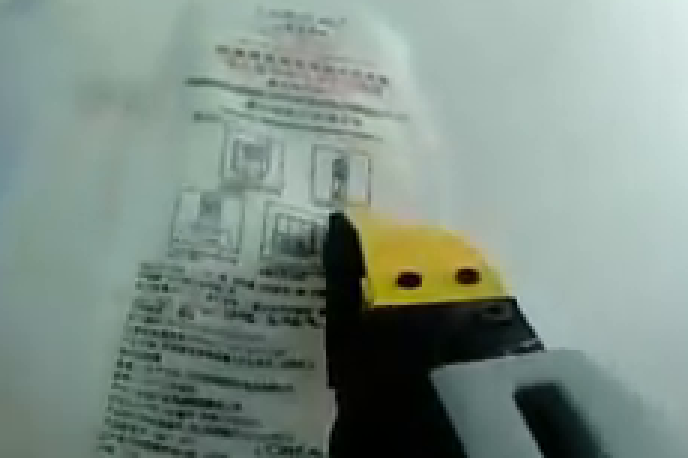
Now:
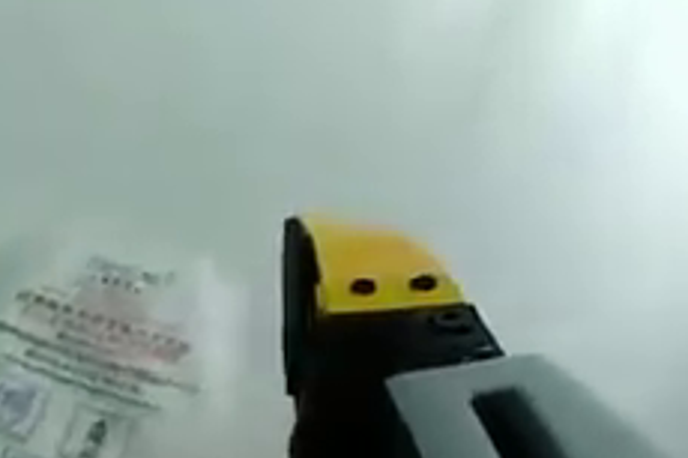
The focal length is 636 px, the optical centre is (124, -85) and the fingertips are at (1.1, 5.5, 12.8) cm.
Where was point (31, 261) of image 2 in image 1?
[215, 22]
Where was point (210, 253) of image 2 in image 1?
[370, 7]
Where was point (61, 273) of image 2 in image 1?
[249, 26]
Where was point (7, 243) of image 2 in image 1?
[186, 10]
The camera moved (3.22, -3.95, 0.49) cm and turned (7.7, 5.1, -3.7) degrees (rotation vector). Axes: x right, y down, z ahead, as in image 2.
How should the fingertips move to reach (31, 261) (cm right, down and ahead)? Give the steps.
In image 1: (215, 22)
Lens distortion: too large to triangulate
Estimated depth ~ 16.8 cm
Right of the camera ~ -2.8 cm
Down from the camera ~ 10.4 cm
From the fingertips = (right, down, depth) - fingertips = (-2.8, 10.4, 16.8) - (1.1, 5.5, 12.8) = (-3.9, 4.9, 4.0) cm
Between the fingers? no
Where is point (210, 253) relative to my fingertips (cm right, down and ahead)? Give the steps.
In image 1: (370, 7)
Lens distortion: too large to triangulate
Estimated depth ~ 17.9 cm
Right of the camera ~ 2.7 cm
Down from the camera ~ 10.7 cm
From the fingertips = (right, down, depth) - fingertips = (2.7, 10.7, 17.9) - (1.1, 5.5, 12.8) = (1.6, 5.2, 5.1) cm
Between the fingers? no
